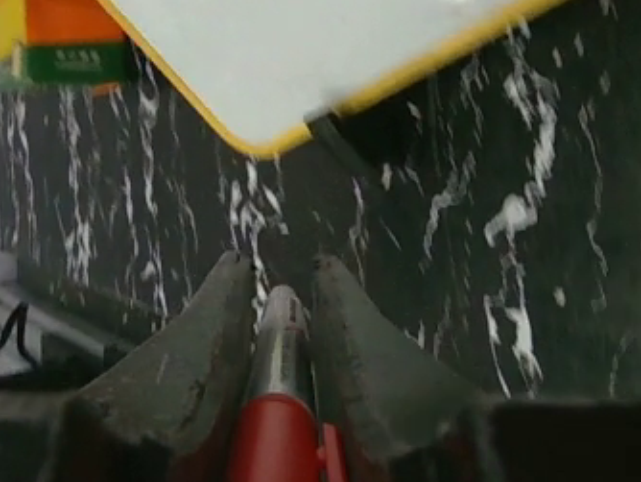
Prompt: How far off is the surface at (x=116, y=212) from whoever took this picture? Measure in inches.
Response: Its depth is about 20 inches.

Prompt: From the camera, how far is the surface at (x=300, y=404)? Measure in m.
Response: It's 0.10 meters away.

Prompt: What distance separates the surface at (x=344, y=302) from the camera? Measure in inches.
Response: 4 inches, roughly.

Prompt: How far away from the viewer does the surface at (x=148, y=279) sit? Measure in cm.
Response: Around 49 centimeters.

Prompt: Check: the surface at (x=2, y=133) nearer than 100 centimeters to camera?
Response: yes

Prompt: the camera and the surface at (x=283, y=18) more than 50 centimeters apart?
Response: no

